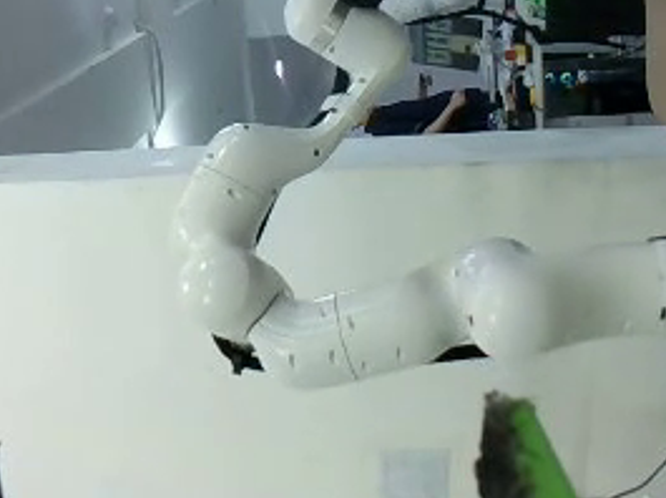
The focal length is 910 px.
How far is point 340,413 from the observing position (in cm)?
228.3

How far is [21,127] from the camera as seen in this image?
2.939 m

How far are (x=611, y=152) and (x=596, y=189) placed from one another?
8.9cm

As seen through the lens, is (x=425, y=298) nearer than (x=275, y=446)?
Yes

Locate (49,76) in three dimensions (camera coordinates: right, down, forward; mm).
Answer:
(-1059, -639, 3218)

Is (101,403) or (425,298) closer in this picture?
(425,298)

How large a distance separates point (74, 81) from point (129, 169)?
1.421 metres

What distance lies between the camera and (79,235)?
2135mm

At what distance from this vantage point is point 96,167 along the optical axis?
2.232 m

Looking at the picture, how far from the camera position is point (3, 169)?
2261 millimetres

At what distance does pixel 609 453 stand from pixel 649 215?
1.914ft

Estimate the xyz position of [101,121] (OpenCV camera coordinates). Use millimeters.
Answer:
(-960, -525, 3648)

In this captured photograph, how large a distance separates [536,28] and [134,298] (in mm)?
1683

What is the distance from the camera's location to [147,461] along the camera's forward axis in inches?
94.71

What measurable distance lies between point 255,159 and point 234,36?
4754 mm

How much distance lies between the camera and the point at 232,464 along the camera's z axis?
2.378 metres

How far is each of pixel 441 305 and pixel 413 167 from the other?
97.6cm

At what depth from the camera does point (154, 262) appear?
2145 millimetres

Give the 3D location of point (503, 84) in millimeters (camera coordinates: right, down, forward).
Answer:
(653, -615, 3345)

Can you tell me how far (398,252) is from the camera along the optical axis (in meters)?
2.047
